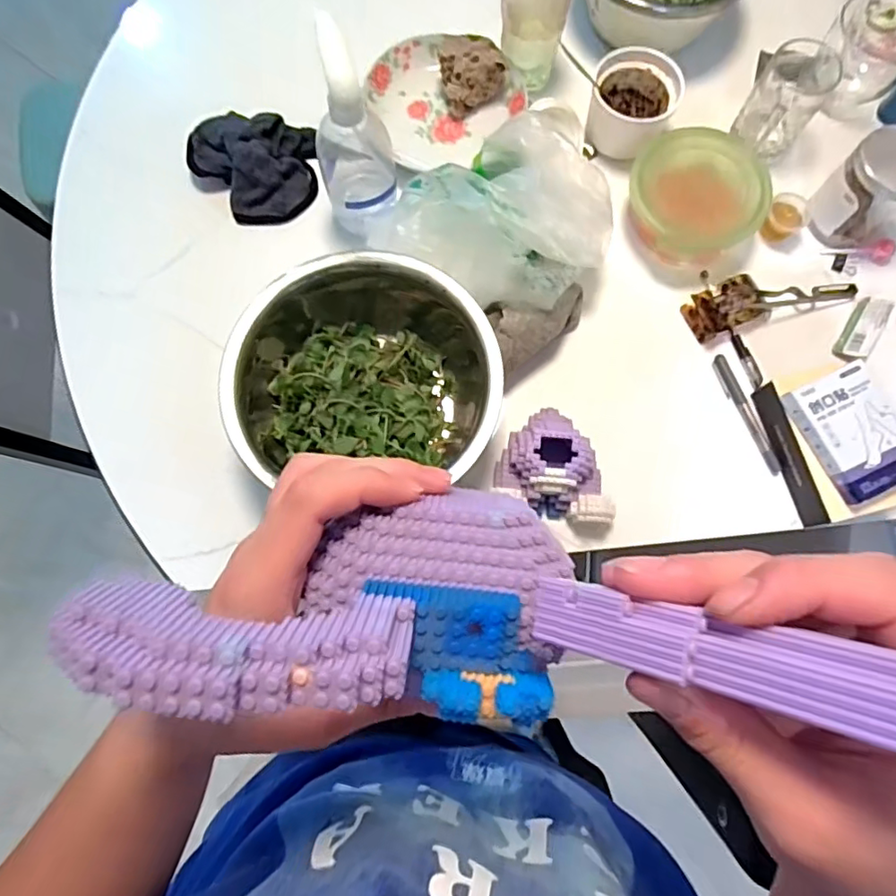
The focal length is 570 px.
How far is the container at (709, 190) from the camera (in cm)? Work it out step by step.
Edges: (629, 197), (772, 197)
Physical size across the view ≈ 16.1 cm
Apparent size = 772 - 629 = 143 px
Distance from the camera = focal length * physical size / apparent size = 570 * 16.1 / 143 = 64.2 cm
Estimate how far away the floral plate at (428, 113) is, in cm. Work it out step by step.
Edges: (367, 103), (527, 103)
Physical size across the view ≈ 19.2 cm
Apparent size = 527 - 367 = 160 px
Distance from the camera = focal length * physical size / apparent size = 570 * 19.2 / 160 = 68.4 cm
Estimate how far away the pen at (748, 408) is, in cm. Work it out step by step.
Edges: (714, 357), (780, 472)
Physical size across the view ≈ 14.4 cm
Apparent size = sqrt((780 - 714)^2 + (472 - 357)^2) = 133 px
Distance from the camera = focal length * physical size / apparent size = 570 * 14.4 / 133 = 61.7 cm
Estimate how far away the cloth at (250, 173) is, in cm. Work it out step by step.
Edges: (186, 156), (316, 156)
Physical size across the view ≈ 15.0 cm
Apparent size = 316 - 186 = 130 px
Distance from the camera = focal length * physical size / apparent size = 570 * 15.0 / 130 = 65.8 cm
